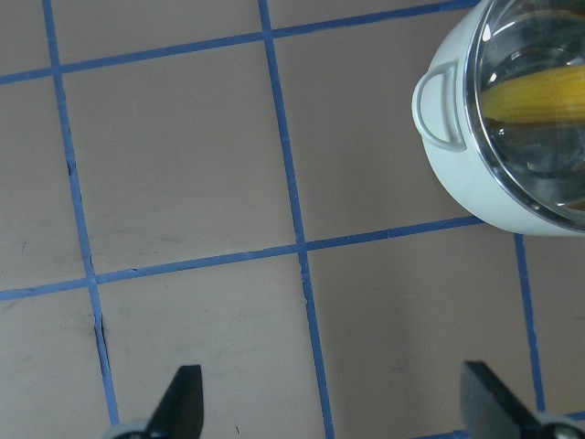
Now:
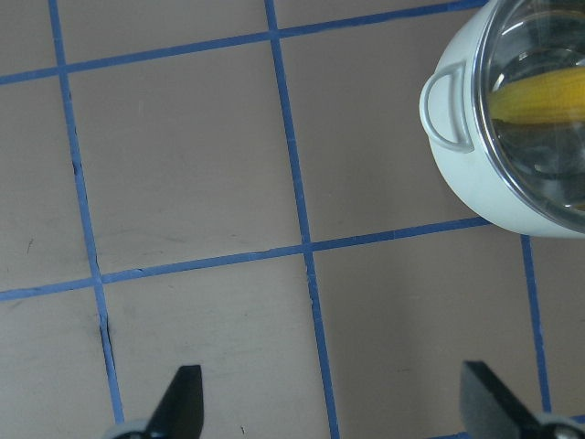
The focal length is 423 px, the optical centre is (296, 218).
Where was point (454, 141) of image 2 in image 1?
[447, 140]
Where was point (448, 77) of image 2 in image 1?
[440, 76]
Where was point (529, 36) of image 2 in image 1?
[521, 35]
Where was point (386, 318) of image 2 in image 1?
[380, 317]
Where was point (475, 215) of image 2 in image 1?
[469, 214]
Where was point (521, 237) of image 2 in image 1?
[514, 236]
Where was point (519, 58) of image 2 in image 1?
[511, 58]
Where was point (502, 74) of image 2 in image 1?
[494, 73]
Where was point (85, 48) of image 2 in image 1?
[79, 48]
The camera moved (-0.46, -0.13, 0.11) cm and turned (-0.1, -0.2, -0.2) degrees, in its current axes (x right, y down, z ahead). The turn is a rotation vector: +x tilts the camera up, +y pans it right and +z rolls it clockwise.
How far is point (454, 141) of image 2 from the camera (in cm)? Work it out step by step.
In image 1: (447, 140)
Lens distortion: small
Without the rotation = (447, 140) rotated by (0.1, 0.2, 0.2) degrees = (449, 140)
Parallax in x = 449 - 454 = -5 px, too small to triangulate
Estimated depth ≈ 36.1 cm
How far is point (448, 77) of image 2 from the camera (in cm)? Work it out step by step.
In image 1: (440, 76)
Lens distortion: small
Without the rotation = (440, 76) rotated by (0.1, 0.2, 0.2) degrees = (442, 76)
Parallax in x = 442 - 448 = -6 px, too small to triangulate
Estimated depth ≈ 35.8 cm
